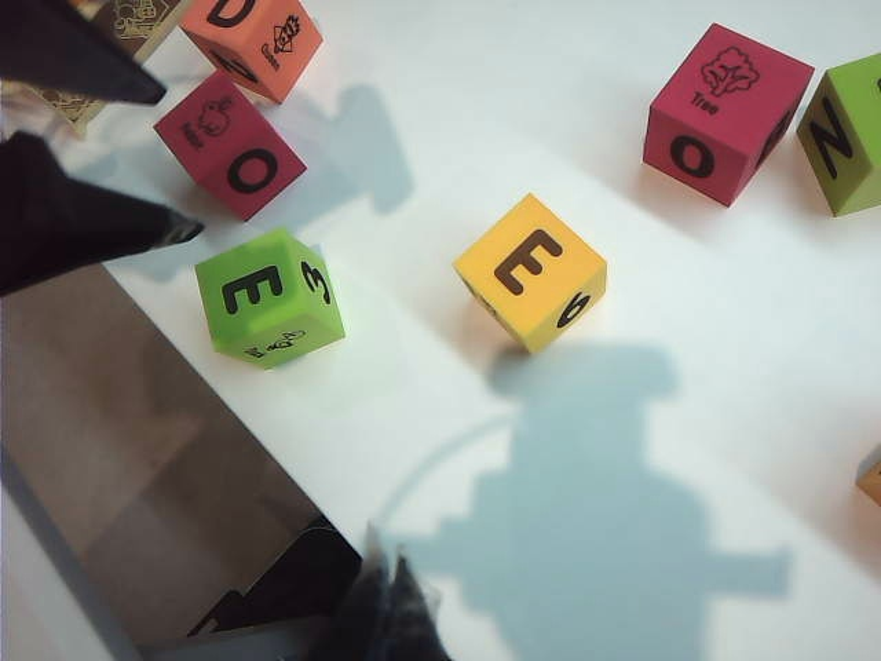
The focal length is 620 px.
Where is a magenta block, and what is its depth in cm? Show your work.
Pixel: (230, 146)
Edge pixels: (193, 180), (263, 118)
Size in pixels = √((263 - 193)² + (180 - 118)²) = 94 px
Actual size ≈ 5.0 cm
Depth = focal length × actual size / size in pixels = 620 × 5.0 / 94 = 33.0 cm
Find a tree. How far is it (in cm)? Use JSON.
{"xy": [726, 112], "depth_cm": 27.7}
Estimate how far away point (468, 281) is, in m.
0.29
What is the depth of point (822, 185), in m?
0.31
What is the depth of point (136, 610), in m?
1.16
